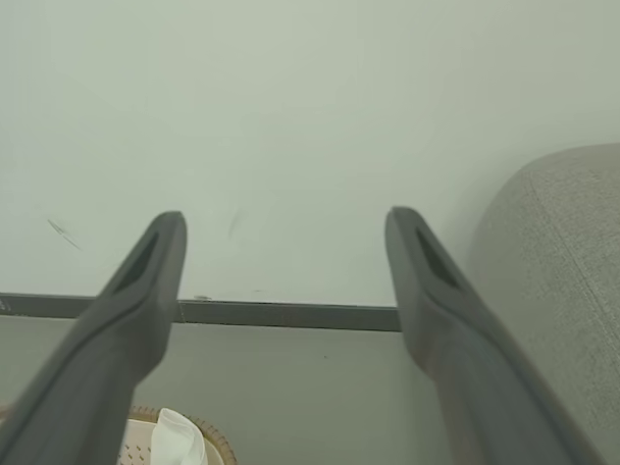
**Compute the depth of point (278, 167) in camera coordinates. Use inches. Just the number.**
23.6

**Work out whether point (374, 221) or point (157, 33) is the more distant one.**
point (374, 221)

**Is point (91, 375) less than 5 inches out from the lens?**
yes

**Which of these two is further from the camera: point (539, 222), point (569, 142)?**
point (569, 142)

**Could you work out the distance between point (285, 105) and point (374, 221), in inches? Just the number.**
7.3

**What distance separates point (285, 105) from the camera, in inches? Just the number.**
21.7

